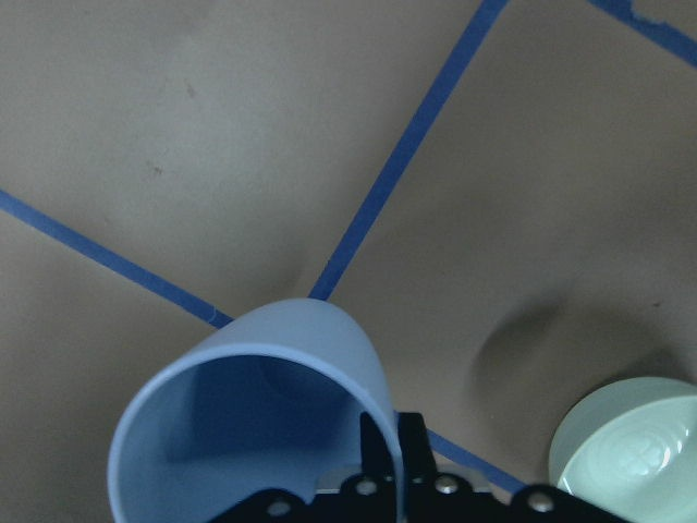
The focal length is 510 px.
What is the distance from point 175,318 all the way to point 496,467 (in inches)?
8.13

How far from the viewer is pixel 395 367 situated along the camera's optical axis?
0.950ft

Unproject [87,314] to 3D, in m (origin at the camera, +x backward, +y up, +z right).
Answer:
(-0.291, -0.031, -0.155)

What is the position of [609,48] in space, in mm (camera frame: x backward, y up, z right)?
(-241, 101, 119)

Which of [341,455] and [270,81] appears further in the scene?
[270,81]

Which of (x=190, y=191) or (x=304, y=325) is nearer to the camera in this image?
(x=304, y=325)

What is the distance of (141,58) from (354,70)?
10.7 centimetres

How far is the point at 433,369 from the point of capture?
0.289 m

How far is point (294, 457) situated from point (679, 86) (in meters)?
0.247

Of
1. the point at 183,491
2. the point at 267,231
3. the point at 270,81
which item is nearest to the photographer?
the point at 183,491

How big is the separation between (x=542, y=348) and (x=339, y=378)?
0.585 feet

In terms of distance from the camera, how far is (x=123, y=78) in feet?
0.842

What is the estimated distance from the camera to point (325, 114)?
0.256 meters

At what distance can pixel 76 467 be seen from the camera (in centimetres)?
32.2

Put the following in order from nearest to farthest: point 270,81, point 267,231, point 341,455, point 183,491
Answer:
1. point 183,491
2. point 341,455
3. point 270,81
4. point 267,231

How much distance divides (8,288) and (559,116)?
1.026ft

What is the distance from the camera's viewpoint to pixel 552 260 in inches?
10.59

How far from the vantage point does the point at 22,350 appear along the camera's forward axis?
0.299 meters

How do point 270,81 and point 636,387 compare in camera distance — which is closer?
point 270,81

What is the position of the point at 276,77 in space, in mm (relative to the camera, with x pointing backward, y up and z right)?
(-253, 91, -41)

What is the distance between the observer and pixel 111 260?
282 millimetres

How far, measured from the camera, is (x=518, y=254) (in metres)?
0.269

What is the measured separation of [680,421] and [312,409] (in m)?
0.199
